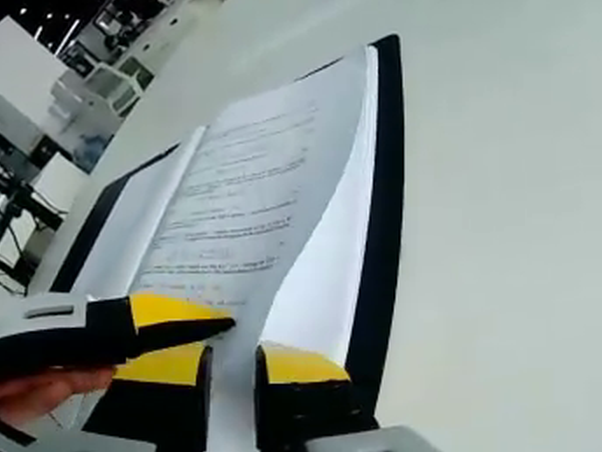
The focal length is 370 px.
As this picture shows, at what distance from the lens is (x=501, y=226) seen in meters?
0.126

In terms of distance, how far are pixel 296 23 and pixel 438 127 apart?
295mm

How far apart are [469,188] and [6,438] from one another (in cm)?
21.4

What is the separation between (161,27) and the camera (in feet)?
7.836

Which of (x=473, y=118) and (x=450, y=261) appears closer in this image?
(x=450, y=261)

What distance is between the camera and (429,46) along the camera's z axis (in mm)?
209

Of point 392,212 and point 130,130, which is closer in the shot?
point 392,212

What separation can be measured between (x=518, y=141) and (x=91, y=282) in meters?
0.370

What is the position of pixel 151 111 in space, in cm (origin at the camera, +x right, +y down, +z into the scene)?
(-27.5, -21.4, 62.3)

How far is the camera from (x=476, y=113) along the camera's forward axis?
0.160 m

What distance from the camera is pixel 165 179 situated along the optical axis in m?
0.334

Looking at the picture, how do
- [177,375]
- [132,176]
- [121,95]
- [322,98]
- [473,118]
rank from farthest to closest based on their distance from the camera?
[121,95] > [132,176] > [322,98] > [473,118] > [177,375]

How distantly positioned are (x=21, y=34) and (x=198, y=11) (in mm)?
3087

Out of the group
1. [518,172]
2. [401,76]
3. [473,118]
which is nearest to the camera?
[518,172]

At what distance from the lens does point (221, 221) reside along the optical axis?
229 mm

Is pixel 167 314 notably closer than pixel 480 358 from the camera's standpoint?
No

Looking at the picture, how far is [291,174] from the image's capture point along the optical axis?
21.6 cm

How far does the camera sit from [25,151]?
3722 mm

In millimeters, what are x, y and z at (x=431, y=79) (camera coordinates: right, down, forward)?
(79, -81, 193)

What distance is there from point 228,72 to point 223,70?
34mm

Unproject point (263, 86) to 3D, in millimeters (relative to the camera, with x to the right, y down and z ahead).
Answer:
(-34, -134, 339)

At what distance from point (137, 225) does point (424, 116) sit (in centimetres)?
26.5

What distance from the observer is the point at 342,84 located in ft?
0.785
